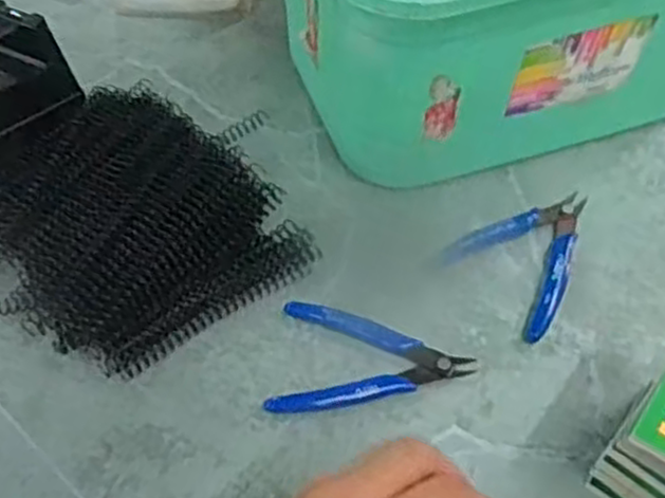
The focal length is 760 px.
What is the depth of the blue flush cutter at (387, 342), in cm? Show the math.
Edge pixels: (301, 321), (472, 358)
True size across the view ≈ 11.1 cm
Apparent size = √((472 - 301)² + (358 - 321)²) = 175 px
Distance from the camera = focal length · true size / apparent size = 760 · 11.1 / 175 = 48.2 cm
